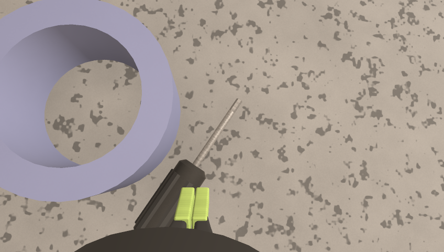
So which is further, the spot at x=242, y=123 or the spot at x=23, y=175? Tell me briefly.
The farther one is the spot at x=242, y=123.
Tell me the distance from the viewpoint to the screwdriver at x=177, y=179. Give it in centimetres. No need to be exact. Tell me briefly.
The camera is 16 cm from the screwdriver at x=177, y=179.
Can you tell me whether the spot at x=277, y=229 or the spot at x=407, y=32 is closer to the camera? Tell me briefly.
The spot at x=277, y=229 is nearer.
Give me the depth of the spot at x=2, y=0. Give it in centimetres. No need to be exact. Tell me briefly.
Roughly 19 cm.
distance from camera to the spot at x=231, y=185, in centimetres? No need to be exact. Tell me briefly.
It's roughly 18 cm from the lens.
please estimate depth for the spot at x=245, y=201
Give it in centimetres. No need to be exact. Tell me briefly.
18 cm, roughly.
